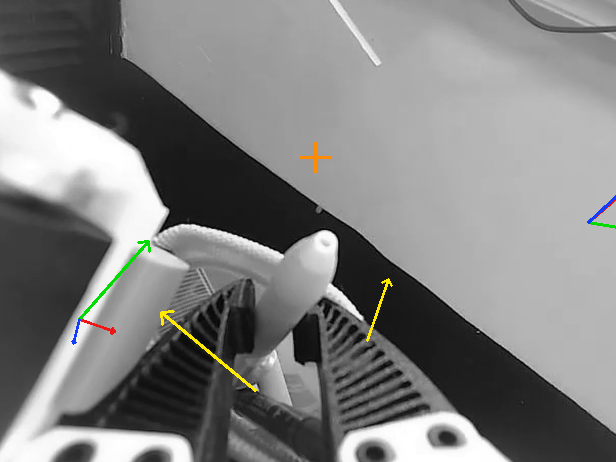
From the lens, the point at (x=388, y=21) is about 12.0 inches away.
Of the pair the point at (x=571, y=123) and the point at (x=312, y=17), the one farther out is the point at (x=312, y=17).
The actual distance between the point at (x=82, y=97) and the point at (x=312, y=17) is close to 11.0 inches.
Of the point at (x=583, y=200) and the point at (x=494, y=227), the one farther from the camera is the point at (x=494, y=227).
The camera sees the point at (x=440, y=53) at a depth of 11.5 inches.
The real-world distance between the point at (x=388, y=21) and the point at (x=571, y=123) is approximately 5.2 inches.
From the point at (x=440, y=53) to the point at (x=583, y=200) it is 5.0 inches.
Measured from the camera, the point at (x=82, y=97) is 19.1 inches away.
